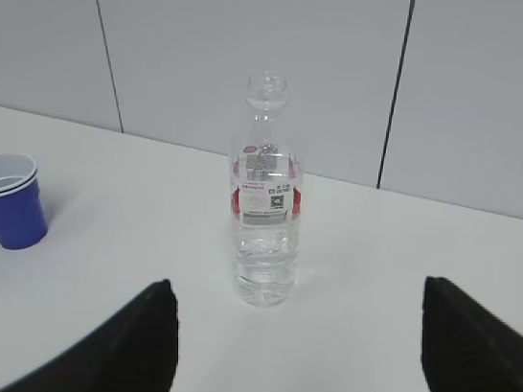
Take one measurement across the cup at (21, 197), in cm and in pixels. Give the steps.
Actual size ≈ 10.2 cm
Edge pixels: (21, 155), (21, 248)
Size in the image = 248 - 155 = 93 px
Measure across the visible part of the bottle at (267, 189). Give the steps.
Actual size ≈ 5.6 cm
Edge pixels: (231, 188), (300, 191)
Size in the image = sqrt((300 - 231)^2 + (191 - 188)^2) = 69 px
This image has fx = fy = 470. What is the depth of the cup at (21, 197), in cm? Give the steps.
Distance = focal length * actual size / size in the image = 470 * 10.2 / 93 = 51.5 cm
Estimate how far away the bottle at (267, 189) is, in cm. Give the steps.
Distance = focal length * actual size / size in the image = 470 * 5.6 / 69 = 38.1 cm
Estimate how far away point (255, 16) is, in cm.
55.5
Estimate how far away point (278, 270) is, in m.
0.437
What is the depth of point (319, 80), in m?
0.575
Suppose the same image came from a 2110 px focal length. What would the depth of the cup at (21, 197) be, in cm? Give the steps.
Distance = focal length * actual size / size in the image = 2110 * 10.2 / 93 = 231.4 cm
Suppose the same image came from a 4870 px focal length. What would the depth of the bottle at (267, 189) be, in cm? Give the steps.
Distance = focal length * actual size / size in the image = 4870 * 5.6 / 69 = 395.2 cm
